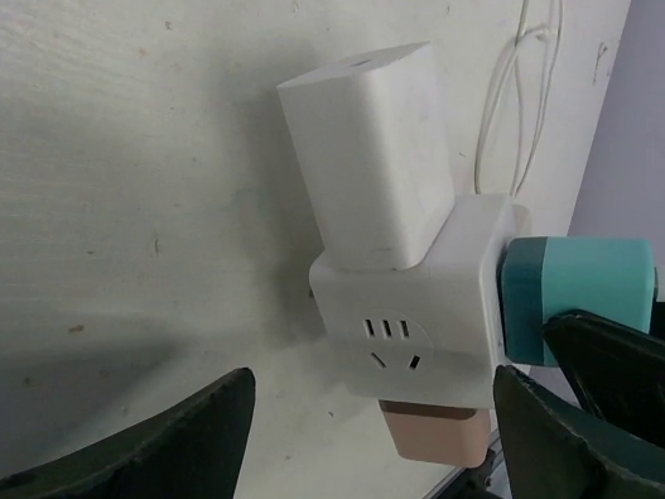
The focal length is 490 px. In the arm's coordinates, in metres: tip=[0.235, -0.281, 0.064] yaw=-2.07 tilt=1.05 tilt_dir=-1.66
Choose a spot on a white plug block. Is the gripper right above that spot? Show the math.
White plug block: at (414, 334)
Going straight down, the gripper lands at: (241, 322)
Offset right in the picture: about 0.019 m
Offset up in the picture: about 0.006 m, after correcting for the viewing angle (in raw pixels, the point is below the landing spot)
Picture right, in the arm's axes = (cos(yaw), sin(yaw)) = (cos(-2.07), sin(-2.07)) = (-0.479, -0.878)
Picture up, in the arm's axes = (-sin(yaw), cos(yaw)) = (0.878, -0.479)
Move = offset right * picture right + offset up * picture up = 0.019 * (-0.479, -0.878) + 0.006 * (0.878, -0.479) = (-0.004, -0.020) m
Goal = tip + move = (0.235, -0.281) + (-0.004, -0.020) = (0.231, -0.301) m
Length of the move = sqrt((-0.004)^2 + (-0.020)^2) = 0.02040 m
Lined up (within 0.02 m)? 0.02040 >= 0.02, so no
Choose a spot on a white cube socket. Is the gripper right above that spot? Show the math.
White cube socket: at (364, 116)
Going straight down, the gripper lands at: (241, 322)
Offset right in the picture: about 0.007 m
Offset up in the picture: about 0.072 m
Picture right, in the arm's axes = (cos(yaw), sin(yaw)) = (cos(-2.07), sin(-2.07)) = (-0.479, -0.878)
Picture up, in the arm's axes = (-sin(yaw), cos(yaw)) = (0.878, -0.479)
Move = offset right * picture right + offset up * picture up = 0.007 * (-0.479, -0.878) + 0.072 * (0.878, -0.479) = (0.060, -0.041) m
Goal = tip + move = (0.235, -0.281) + (0.060, -0.041) = (0.295, -0.322) m
Length of the move = sqrt(0.060^2 + (-0.041)^2) = 0.073 m
Lined up (within 0.02 m)? 0.073 >= 0.02, so no
